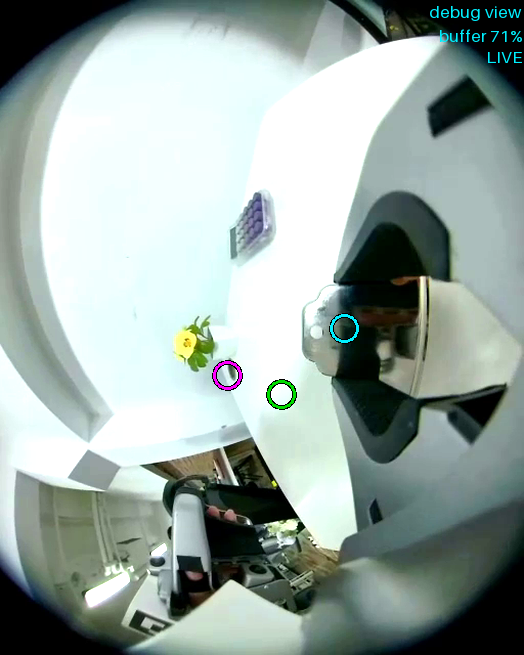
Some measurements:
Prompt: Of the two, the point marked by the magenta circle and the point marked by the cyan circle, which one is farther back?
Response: the point marked by the magenta circle

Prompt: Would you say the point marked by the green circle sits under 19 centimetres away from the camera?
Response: no

